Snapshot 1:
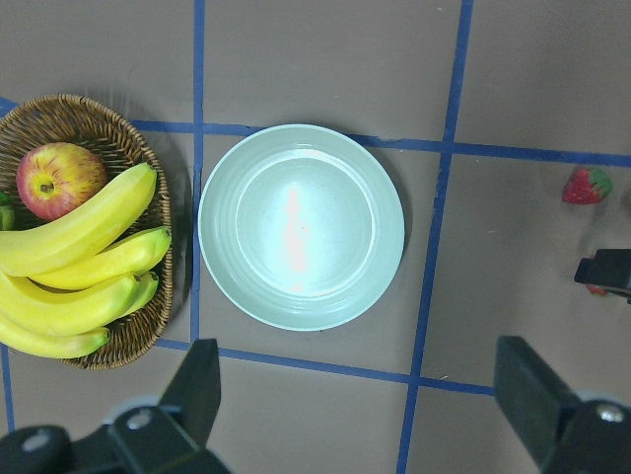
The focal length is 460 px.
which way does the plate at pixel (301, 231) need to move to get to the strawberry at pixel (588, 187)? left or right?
Right
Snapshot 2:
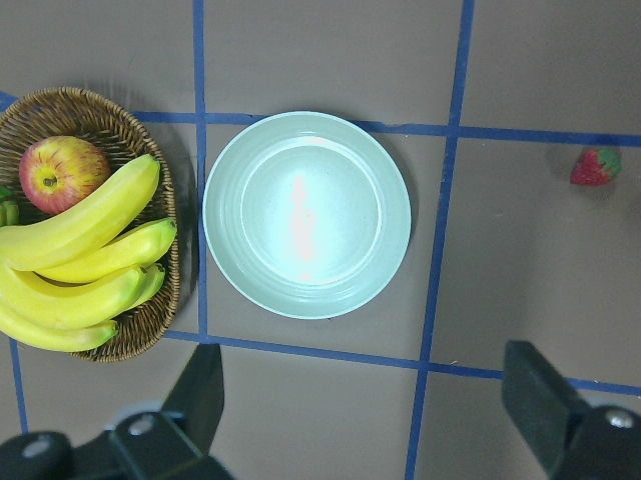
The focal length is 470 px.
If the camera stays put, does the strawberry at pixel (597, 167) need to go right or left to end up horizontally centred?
Left
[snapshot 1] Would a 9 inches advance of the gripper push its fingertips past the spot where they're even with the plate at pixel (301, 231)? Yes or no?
No
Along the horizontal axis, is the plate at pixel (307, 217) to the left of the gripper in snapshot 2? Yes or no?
Yes
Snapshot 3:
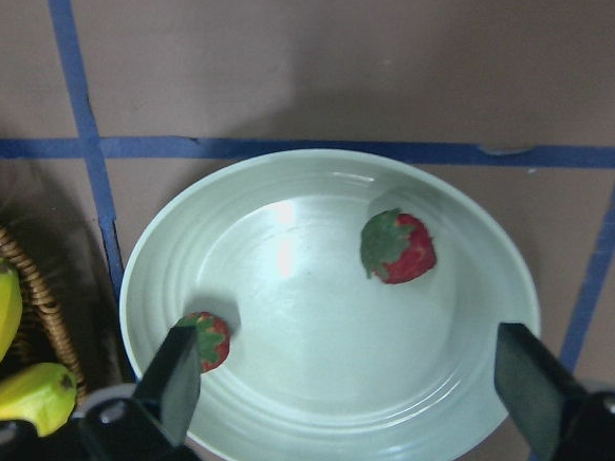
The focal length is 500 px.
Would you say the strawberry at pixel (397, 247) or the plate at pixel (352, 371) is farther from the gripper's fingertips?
The plate
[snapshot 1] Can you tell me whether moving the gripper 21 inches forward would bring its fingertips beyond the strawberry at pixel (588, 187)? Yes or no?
Yes
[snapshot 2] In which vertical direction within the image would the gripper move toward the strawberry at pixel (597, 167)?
Up
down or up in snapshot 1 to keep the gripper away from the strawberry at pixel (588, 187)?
Down
